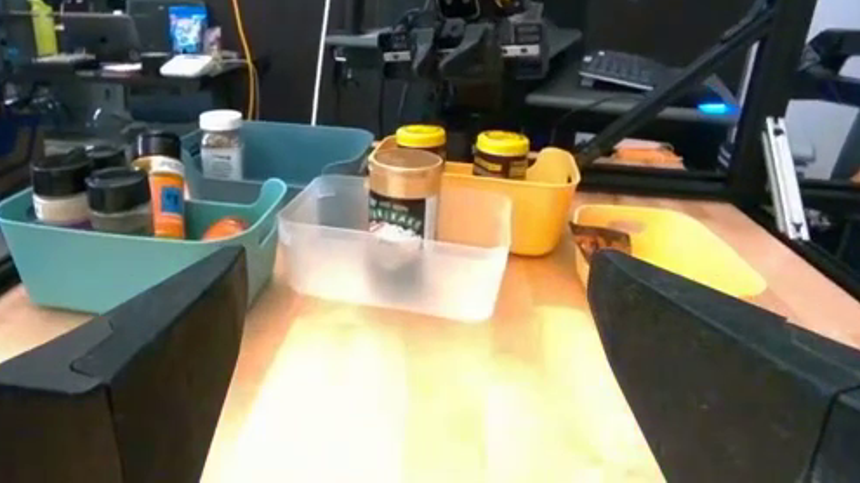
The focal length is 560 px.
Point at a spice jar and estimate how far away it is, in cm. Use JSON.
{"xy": [501, 150], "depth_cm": 53.3}
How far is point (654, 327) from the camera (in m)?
0.085
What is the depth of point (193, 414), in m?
0.080
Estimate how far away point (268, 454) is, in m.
0.310
